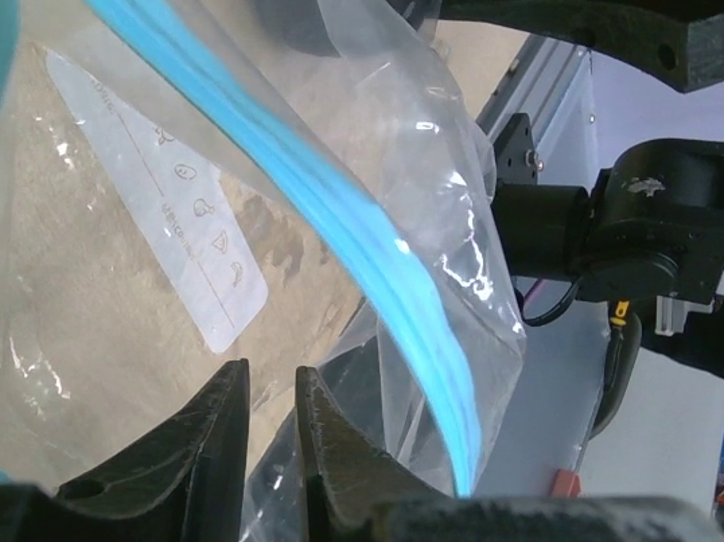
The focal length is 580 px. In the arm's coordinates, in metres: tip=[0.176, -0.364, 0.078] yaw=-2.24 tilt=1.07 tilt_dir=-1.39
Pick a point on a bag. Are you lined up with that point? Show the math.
Bag: at (124, 269)
Going straight down, the gripper lands at: (114, 335)
Offset right in the picture ≈ 0.003 m
Offset up in the picture ≈ 0.022 m
Picture right, in the arm's axes = (cos(yaw), sin(yaw)) = (cos(-2.24), sin(-2.24)) = (-0.620, -0.784)
Picture up, in the arm's axes = (-sin(yaw), cos(yaw)) = (0.784, -0.620)
Move = offset right * picture right + offset up * picture up = 0.003 * (-0.620, -0.784) + 0.022 * (0.784, -0.620) = (0.015, -0.016) m
New position = tip + move = (0.176, -0.364) + (0.015, -0.016) = (0.191, -0.380) m
Length of the move = sqrt(0.015^2 + (-0.016)^2) = 0.022 m
Lined up (within 0.02 m)? 0.022 >= 0.02, so no
